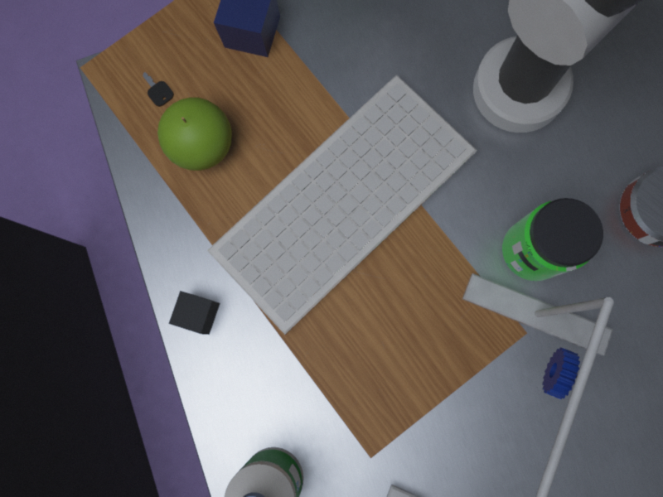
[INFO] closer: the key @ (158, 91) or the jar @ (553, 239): The jar
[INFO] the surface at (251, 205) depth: 67.4 centimeters
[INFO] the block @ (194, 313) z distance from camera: 62.0 centimeters
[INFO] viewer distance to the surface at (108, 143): 69.6 centimeters
